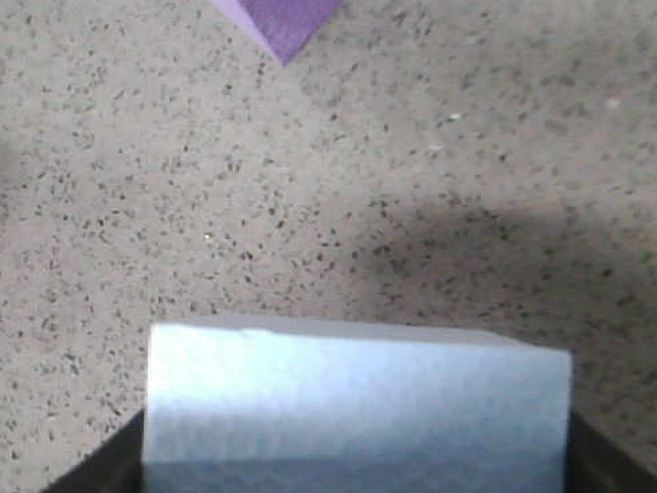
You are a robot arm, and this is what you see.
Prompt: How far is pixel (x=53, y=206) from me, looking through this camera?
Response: Maybe 22.9 centimetres.

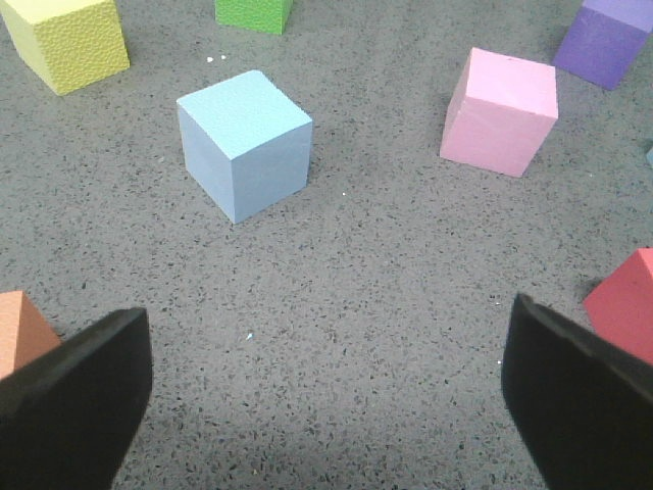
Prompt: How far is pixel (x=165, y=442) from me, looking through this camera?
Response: Maybe 24.1 centimetres.

